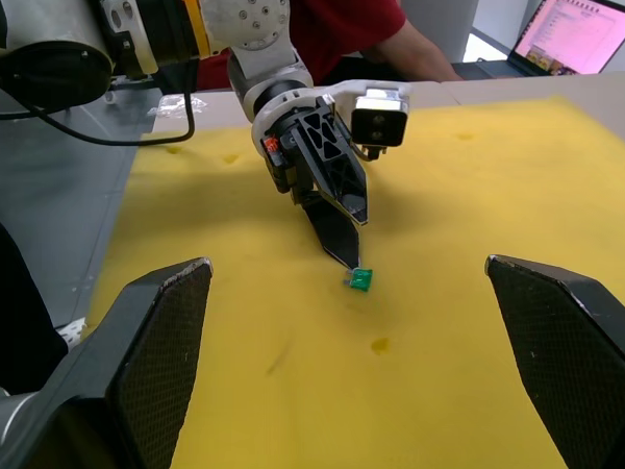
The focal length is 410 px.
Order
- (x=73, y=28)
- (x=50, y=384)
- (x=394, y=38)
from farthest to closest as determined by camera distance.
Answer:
1. (x=394, y=38)
2. (x=73, y=28)
3. (x=50, y=384)

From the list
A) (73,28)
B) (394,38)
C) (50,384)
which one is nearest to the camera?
(50,384)

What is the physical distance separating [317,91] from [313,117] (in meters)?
0.034

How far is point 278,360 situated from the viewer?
24.4cm

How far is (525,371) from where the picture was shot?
0.281 feet

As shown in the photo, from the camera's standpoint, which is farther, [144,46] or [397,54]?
[397,54]

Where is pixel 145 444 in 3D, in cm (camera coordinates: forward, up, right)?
(6.3, -3.3, -2.6)

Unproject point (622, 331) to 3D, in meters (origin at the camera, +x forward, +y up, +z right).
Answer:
(0.063, -0.015, 0.049)

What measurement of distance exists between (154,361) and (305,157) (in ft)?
0.684

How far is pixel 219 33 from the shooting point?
28.0cm

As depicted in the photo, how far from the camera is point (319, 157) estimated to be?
0.260 meters

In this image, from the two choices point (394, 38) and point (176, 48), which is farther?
point (394, 38)

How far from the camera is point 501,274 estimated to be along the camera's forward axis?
0.098 metres

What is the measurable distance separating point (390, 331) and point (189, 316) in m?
0.193

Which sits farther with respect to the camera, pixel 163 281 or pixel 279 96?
pixel 279 96

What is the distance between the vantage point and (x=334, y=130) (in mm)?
272

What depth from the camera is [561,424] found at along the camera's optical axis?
0.073m

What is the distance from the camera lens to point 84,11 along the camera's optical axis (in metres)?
0.250

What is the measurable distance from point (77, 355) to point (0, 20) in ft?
0.867

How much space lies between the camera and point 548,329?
7.7 cm

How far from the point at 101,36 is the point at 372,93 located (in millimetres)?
184

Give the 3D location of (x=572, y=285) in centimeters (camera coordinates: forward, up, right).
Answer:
(7.3, -0.9, 4.7)
